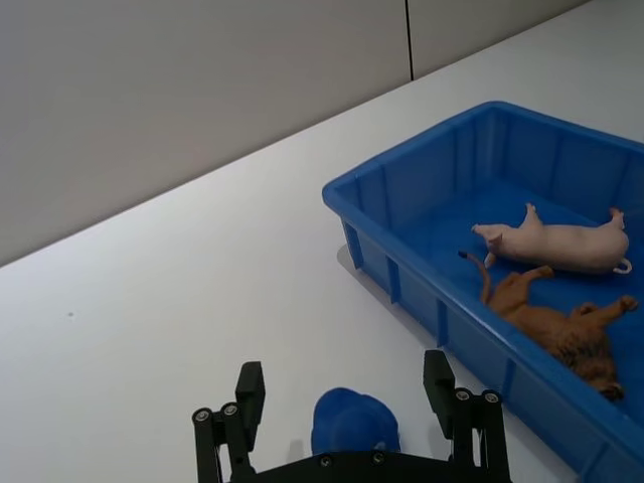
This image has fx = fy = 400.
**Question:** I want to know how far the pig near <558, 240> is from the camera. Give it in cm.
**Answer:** It's about 25.3cm away.

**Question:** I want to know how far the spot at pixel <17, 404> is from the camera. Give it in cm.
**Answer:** It's about 26.9cm away.

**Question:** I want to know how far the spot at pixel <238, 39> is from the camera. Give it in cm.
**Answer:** It's about 44.8cm away.

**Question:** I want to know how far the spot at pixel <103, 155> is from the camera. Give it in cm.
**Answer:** It's about 43.0cm away.

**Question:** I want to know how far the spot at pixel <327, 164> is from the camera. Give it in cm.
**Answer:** It's about 42.8cm away.

